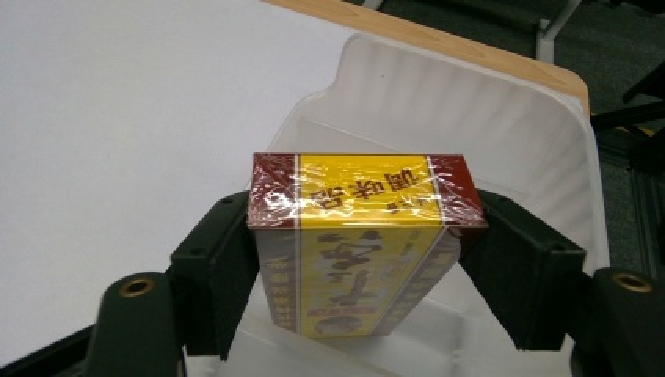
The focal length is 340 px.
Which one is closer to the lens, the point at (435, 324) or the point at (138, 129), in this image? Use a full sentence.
Between the point at (435, 324) and the point at (138, 129), the lens is nearest to the point at (435, 324).
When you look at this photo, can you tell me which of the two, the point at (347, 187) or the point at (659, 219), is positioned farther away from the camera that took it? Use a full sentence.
Of the point at (347, 187) and the point at (659, 219), the one farther from the camera is the point at (659, 219).
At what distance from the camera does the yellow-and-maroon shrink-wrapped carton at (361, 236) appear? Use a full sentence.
The yellow-and-maroon shrink-wrapped carton at (361, 236) is at a depth of 0.078 m.
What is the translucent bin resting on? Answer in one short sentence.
The translucent bin is on a white tabletop with a wood-coloured edge.
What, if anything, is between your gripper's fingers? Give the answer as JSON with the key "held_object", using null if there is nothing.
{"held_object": "yellow and dark red box in shiny clear wrap"}
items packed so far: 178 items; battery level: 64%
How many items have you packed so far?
178 items
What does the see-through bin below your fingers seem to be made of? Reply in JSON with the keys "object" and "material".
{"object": "see-through bin", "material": "plastic"}
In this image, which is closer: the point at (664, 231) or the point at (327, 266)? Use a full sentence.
From the camera's viewpoint, the closer of the point at (664, 231) and the point at (327, 266) is the point at (327, 266).
